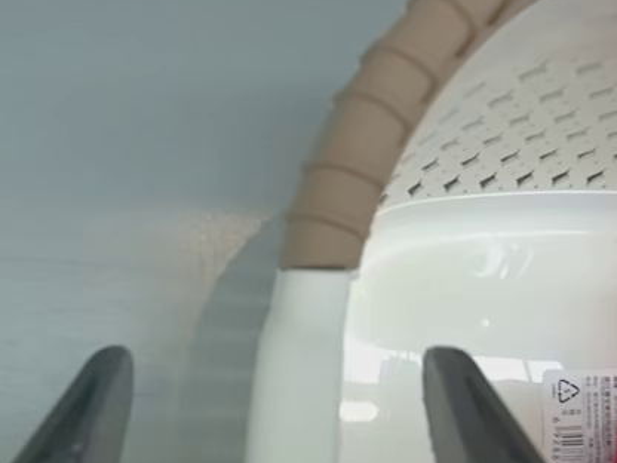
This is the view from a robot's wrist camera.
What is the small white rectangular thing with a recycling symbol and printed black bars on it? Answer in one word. Label
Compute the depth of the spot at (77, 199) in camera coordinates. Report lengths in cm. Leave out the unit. 25.3
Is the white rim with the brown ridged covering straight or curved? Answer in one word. Curved
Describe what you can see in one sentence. A shiny white plastic container with a perforated side, a curved rim partly covered in brown ridged material and a barcode label sits on a grey surface, with two dark gripper fingers at the bottom of the view.
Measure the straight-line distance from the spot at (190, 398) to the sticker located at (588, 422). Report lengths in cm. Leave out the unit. 14.3
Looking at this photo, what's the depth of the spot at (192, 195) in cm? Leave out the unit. 26.0
